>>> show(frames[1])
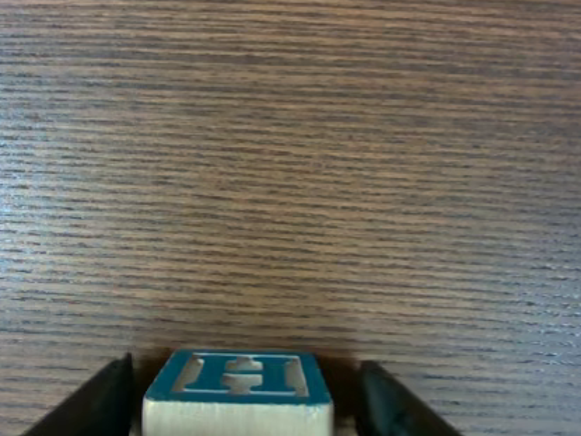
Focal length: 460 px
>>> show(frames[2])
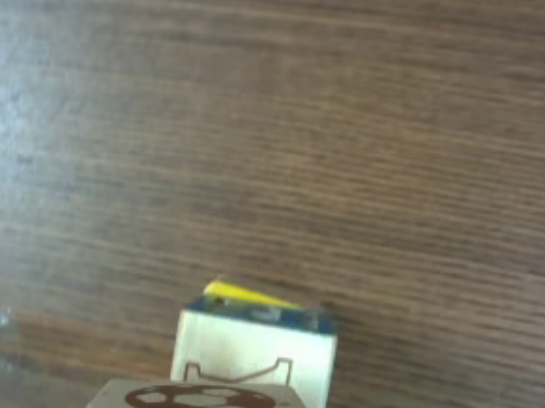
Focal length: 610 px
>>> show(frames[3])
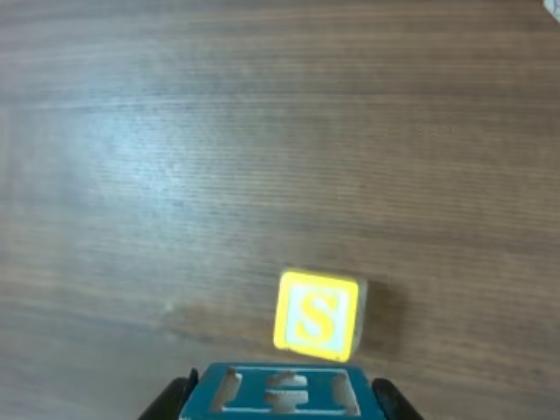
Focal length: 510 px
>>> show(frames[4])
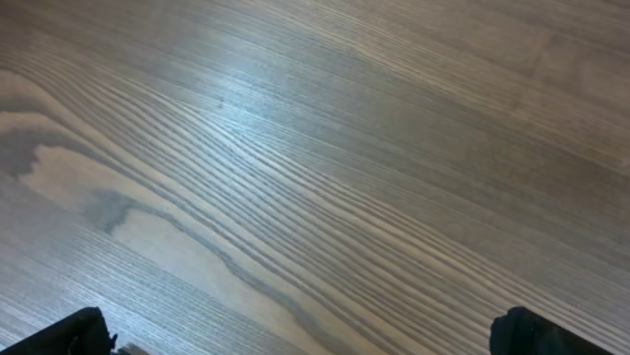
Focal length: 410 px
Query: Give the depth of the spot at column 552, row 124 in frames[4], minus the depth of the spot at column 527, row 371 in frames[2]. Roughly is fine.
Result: 209 millimeters
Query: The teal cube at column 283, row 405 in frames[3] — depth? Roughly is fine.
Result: 83 millimeters
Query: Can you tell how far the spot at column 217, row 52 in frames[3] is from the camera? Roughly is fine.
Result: 243 millimeters
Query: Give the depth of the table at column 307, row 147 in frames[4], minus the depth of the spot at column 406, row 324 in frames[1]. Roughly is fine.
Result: 297 millimeters
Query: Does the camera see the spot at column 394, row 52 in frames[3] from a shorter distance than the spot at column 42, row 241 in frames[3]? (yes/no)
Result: yes
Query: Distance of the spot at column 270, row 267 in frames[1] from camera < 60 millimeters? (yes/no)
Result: no
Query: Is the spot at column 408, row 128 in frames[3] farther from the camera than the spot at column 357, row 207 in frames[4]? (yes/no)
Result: no
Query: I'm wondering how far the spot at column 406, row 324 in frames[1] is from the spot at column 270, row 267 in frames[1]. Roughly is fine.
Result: 33 millimeters
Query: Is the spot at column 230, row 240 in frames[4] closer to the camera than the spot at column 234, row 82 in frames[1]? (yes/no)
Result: no
